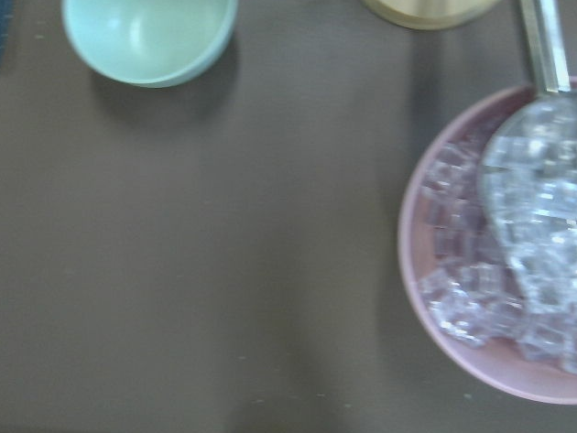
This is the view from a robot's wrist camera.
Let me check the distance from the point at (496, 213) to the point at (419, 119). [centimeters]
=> Around 12.3 centimeters.
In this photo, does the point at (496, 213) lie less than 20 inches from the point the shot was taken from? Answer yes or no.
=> Yes.
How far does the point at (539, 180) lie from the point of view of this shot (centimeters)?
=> Depth: 26.5 centimeters.
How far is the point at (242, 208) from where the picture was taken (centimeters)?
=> 36.7 centimeters or so.
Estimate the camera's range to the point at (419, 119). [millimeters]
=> The depth is 359 millimeters.
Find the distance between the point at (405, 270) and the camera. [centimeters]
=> Somewhere near 26.0 centimeters.
